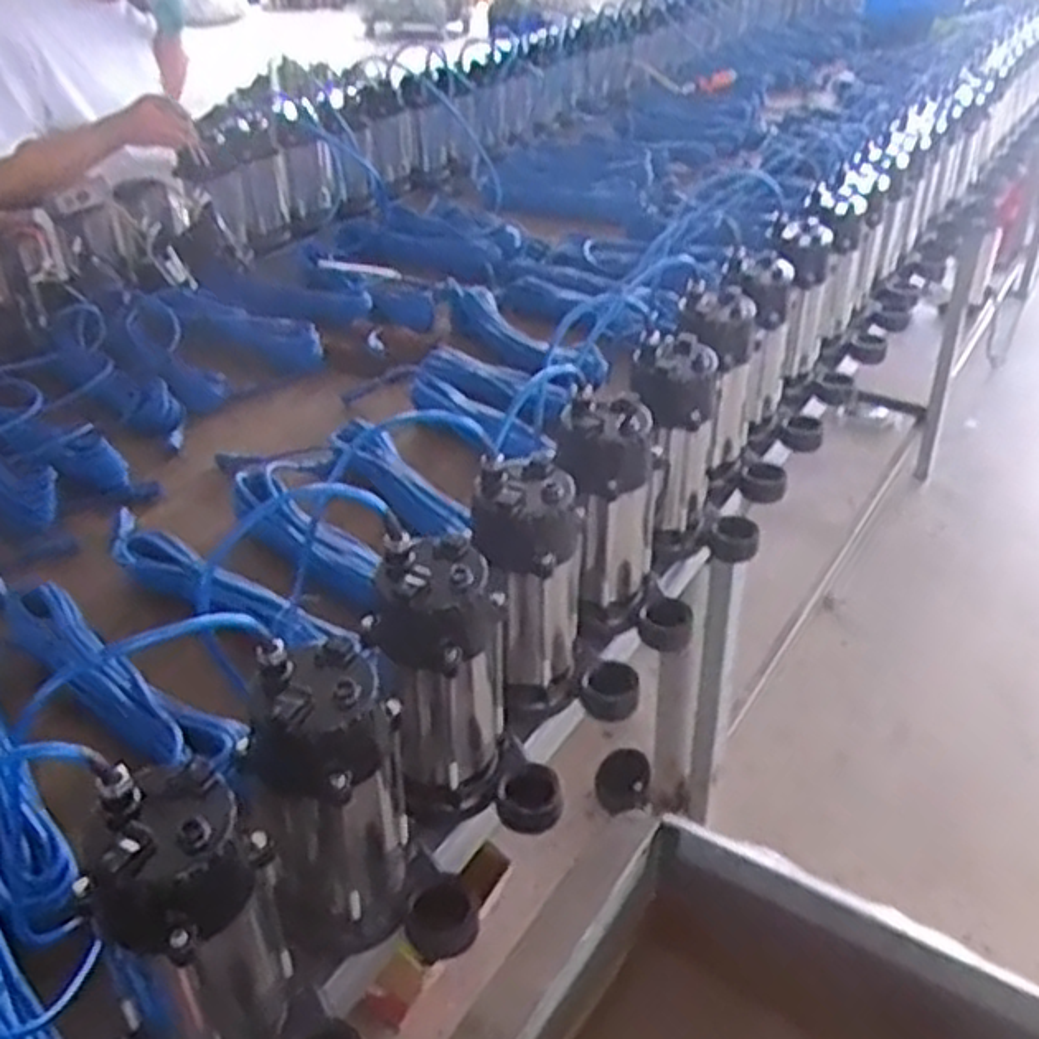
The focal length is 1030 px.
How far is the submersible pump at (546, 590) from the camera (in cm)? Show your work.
Edges: (546, 456), (595, 716)
Physical span ≈ 24.3 cm
Span in the image = √((595 − 546)² + (716 − 456)²) = 265 px
Distance = focal length × physical span ÷ span in the image = 1030 × 24.3 ÷ 265 = 94.4 cm
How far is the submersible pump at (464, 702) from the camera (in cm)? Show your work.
Edges: (433, 536), (513, 830)
Physical span ≈ 24.8 cm
Span in the image = √((513 − 433)² + (830 − 536)²) = 305 px
Distance = focal length × physical span ÷ span in the image = 1030 × 24.8 ÷ 305 = 83.8 cm
